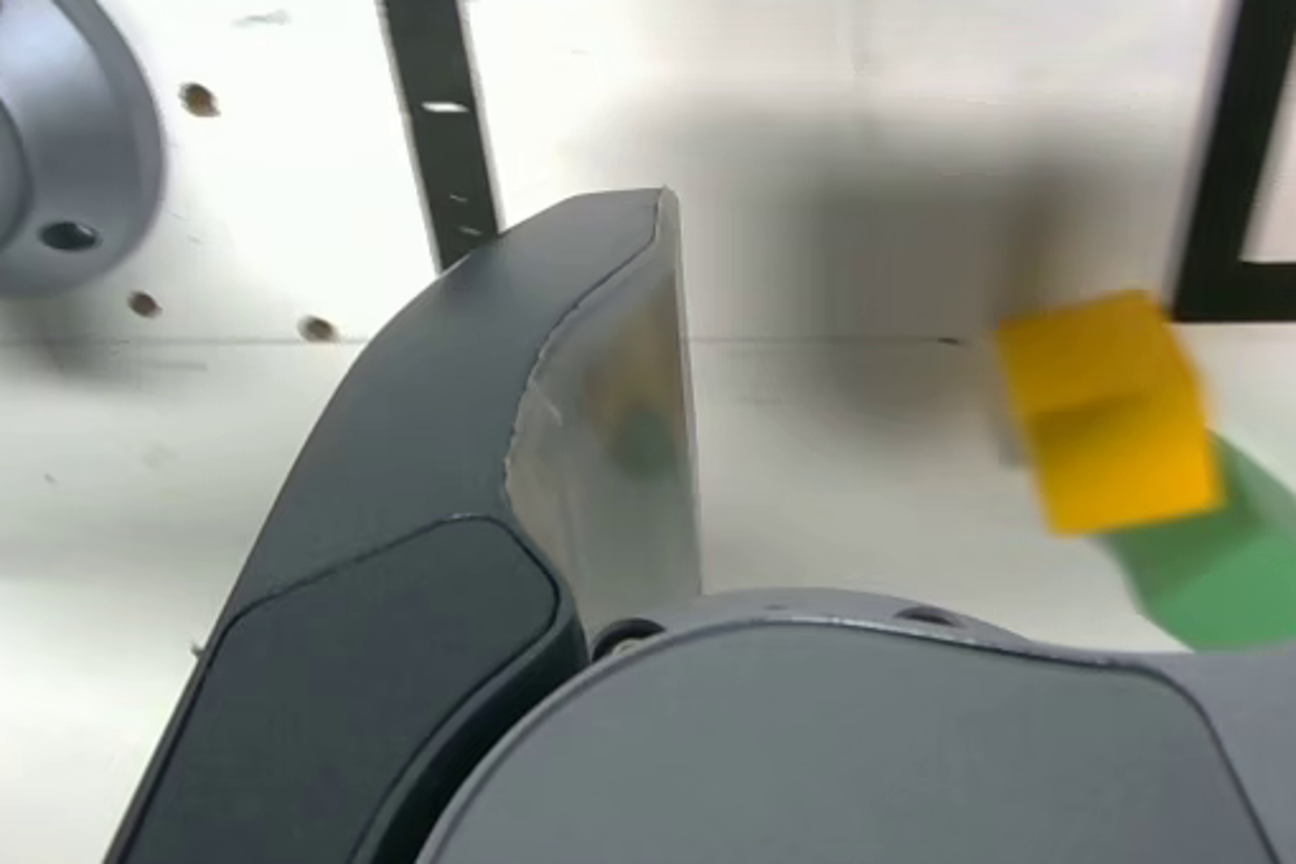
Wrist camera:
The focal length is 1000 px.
> Would the yellow cube go between two walls 0.8in apart?
1) Yes
2) No
2
> The strip — depth?
1) 77.5in
2) 9.1in
3) 18.6in
4) 37.9in
2
> Length of the straight line joining the yellow cube at pixel (1106, 418) and the strip at pixel (415, 13)?
1) 3.7in
2) 7.4in
2
